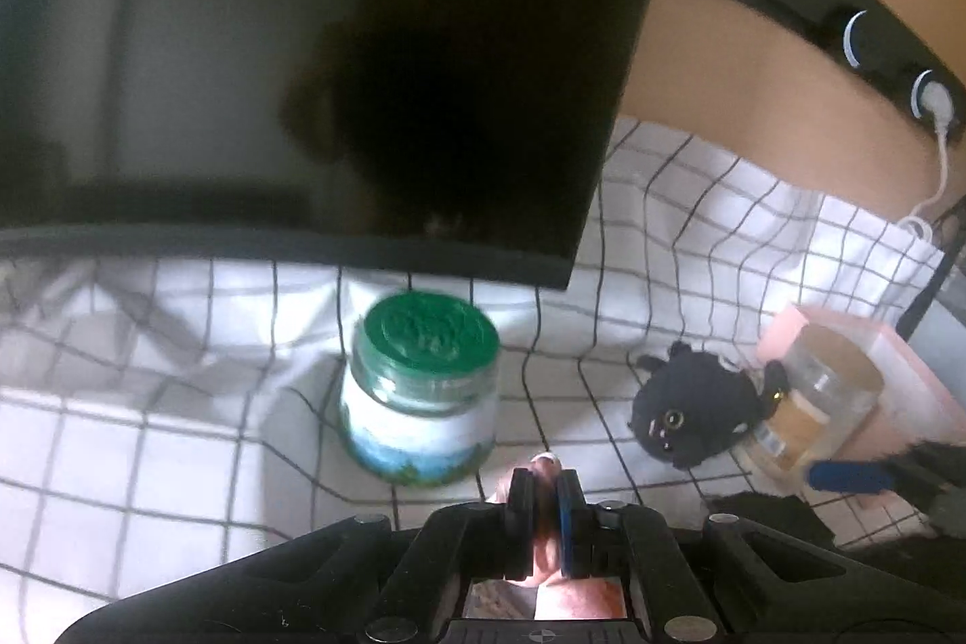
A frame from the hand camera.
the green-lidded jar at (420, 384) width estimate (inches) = 2.7
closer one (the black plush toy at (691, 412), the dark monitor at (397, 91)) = dark monitor
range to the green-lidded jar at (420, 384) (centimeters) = 20.2
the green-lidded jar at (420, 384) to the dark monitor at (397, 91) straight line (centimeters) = 12.4
